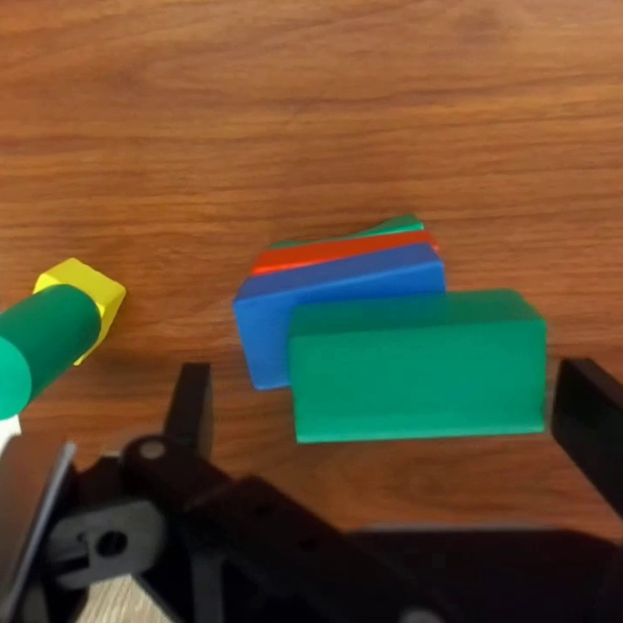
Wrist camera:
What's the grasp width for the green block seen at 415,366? 1.5 inches.
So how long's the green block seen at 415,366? 2.5 inches.
